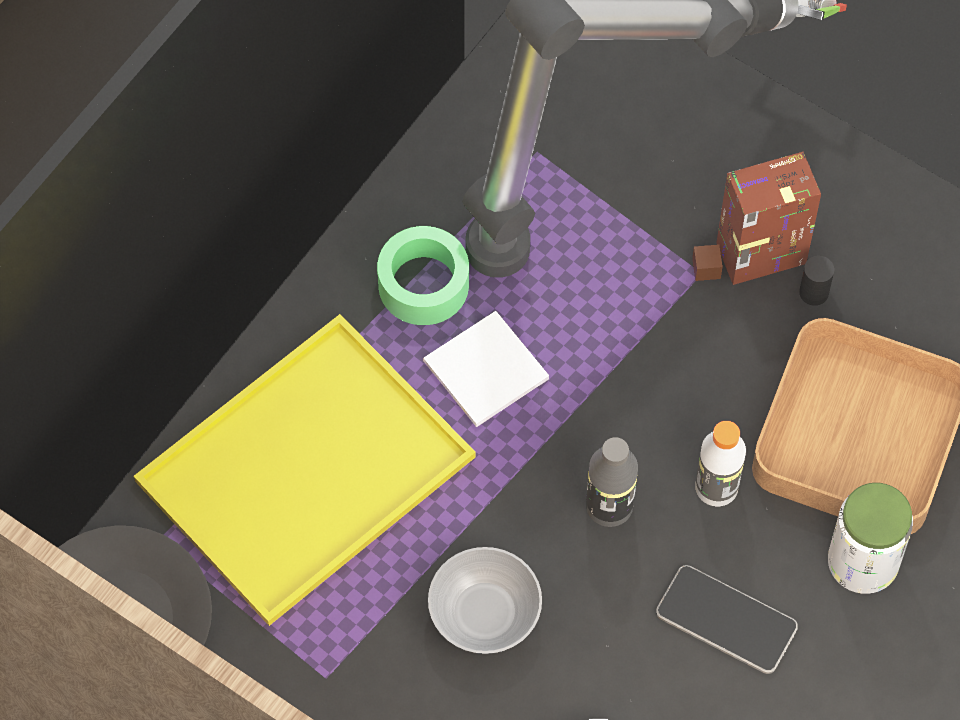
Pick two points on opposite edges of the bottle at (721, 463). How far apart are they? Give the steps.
Physical size ≈ 5.0 cm
Edges: (699, 459), (742, 467)
Size in the image = √((742 - 699)² + (467 - 459)²) = 44 px
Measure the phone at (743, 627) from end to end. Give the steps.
Physical size ≈ 15.1 cm
Edges: (668, 589), (785, 649)
Size in the image = √((785 - 668)² + (649 - 589)²) = 131 px
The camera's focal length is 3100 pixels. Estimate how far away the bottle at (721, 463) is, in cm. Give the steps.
Depth = focal length · physical size / size in the image = 3100 · 5.0 / 44 = 352.3 cm
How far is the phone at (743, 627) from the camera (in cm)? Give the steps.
Depth = focal length · physical size / size in the image = 3100 · 15.1 / 131 = 357.3 cm
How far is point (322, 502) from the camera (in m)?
3.625
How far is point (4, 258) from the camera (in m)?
3.378
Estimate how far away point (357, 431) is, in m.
3.665
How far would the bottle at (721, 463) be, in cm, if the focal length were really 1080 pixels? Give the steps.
Depth = focal length · physical size / size in the image = 1080 · 5.0 / 44 = 122.7 cm
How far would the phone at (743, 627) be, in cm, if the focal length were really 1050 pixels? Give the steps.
Depth = focal length · physical size / size in the image = 1050 · 15.1 / 131 = 121.0 cm
